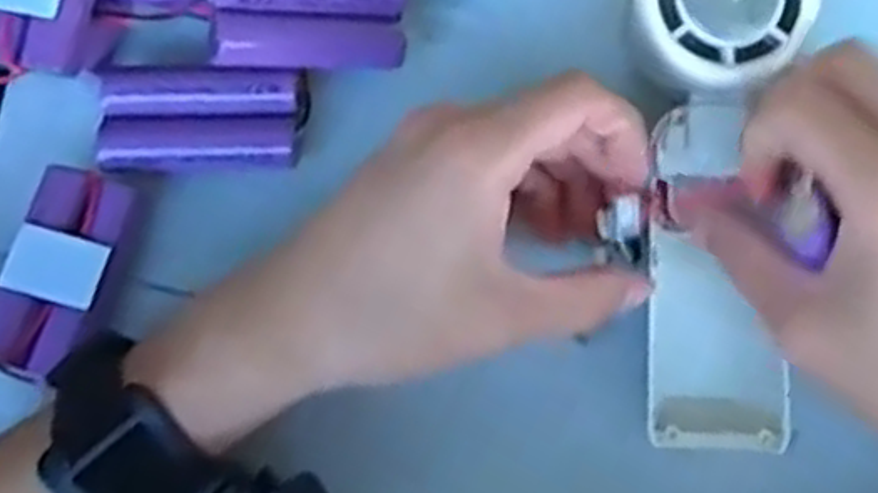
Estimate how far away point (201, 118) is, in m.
0.371
